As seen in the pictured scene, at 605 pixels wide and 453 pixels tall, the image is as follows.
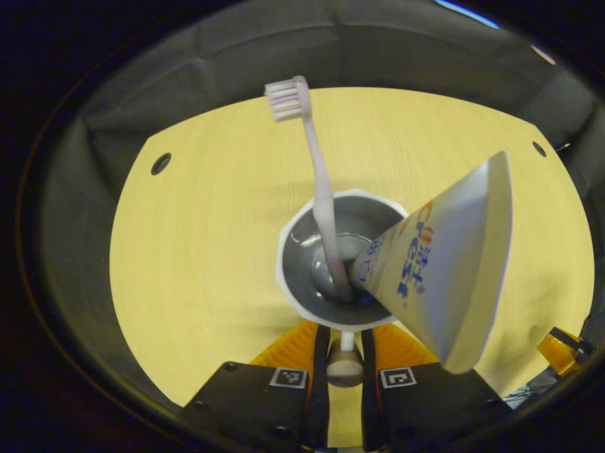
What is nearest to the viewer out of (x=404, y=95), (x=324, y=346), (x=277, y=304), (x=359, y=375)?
(x=359, y=375)

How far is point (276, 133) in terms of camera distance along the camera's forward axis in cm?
26.3

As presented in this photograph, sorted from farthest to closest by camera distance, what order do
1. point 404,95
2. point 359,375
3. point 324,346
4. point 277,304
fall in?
1. point 404,95
2. point 277,304
3. point 324,346
4. point 359,375

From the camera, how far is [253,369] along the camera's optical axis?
2.62 inches

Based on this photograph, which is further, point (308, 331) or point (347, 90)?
point (347, 90)

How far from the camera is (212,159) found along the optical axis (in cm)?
26.8

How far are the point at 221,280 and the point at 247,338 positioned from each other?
3.04 inches

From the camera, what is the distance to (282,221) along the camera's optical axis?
0.216m

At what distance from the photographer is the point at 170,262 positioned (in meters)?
0.224

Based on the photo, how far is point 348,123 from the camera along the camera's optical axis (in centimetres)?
24.2

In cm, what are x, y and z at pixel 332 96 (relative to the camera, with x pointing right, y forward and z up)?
(3.8, 27.0, 24.8)

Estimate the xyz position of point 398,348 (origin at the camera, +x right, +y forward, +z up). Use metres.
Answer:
(0.046, 0.077, -0.072)

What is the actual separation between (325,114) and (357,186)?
0.492 ft

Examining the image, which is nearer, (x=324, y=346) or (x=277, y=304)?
(x=324, y=346)

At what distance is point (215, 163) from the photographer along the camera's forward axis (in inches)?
10.37

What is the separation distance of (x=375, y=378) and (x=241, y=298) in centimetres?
16.7

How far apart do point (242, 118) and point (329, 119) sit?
15.5cm

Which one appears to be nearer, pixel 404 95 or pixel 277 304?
pixel 277 304

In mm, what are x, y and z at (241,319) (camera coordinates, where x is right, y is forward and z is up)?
(-69, 187, -111)

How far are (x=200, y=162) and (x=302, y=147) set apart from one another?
0.535ft

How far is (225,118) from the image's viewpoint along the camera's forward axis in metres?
0.303

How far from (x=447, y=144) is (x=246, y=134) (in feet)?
0.978

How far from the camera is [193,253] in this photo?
0.222m
